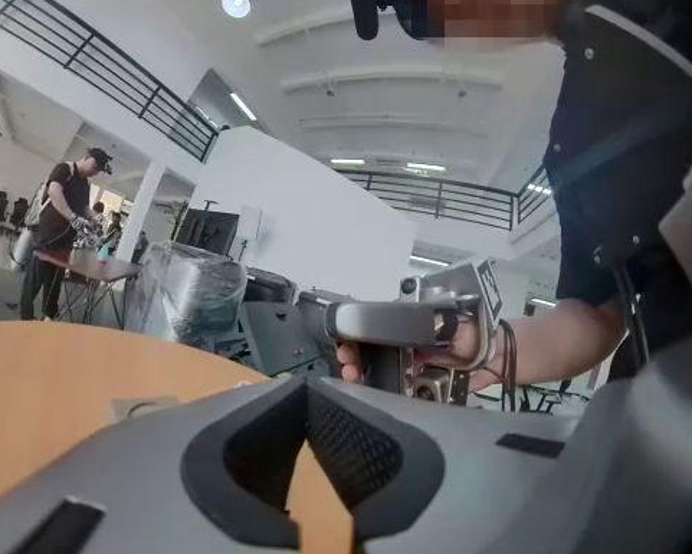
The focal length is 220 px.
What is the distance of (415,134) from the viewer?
252.29 inches

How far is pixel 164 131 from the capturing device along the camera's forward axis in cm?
303.1

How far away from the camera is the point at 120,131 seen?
2.065m

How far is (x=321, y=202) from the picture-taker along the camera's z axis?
318.2 cm

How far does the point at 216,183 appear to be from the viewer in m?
3.798

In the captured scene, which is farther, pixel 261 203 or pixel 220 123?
pixel 220 123

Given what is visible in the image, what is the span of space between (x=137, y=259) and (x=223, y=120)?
551.0 centimetres

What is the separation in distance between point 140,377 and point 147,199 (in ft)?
15.299

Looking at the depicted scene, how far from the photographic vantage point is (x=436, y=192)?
4938 mm

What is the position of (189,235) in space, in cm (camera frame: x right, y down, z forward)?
(-268.1, -70.9, 306.7)

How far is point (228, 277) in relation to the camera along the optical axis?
4.619ft

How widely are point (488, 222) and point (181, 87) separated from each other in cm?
762.0

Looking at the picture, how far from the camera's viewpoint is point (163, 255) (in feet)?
3.894

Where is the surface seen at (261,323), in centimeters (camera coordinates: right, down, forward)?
(-43.2, 24.5, 104.9)

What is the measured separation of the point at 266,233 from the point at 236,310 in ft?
6.826

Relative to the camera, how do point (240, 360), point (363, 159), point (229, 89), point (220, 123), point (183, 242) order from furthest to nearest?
point (363, 159), point (220, 123), point (229, 89), point (183, 242), point (240, 360)

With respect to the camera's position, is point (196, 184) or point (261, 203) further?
point (196, 184)

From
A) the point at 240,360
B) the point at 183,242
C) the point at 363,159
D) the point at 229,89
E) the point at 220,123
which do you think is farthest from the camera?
the point at 363,159

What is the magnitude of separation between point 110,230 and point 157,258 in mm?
5574

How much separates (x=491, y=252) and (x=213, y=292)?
490.7 centimetres

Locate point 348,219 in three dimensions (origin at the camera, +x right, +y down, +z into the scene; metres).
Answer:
(0.054, -0.823, 3.047)

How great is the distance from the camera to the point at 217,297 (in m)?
1.327

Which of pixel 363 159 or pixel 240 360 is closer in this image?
pixel 240 360
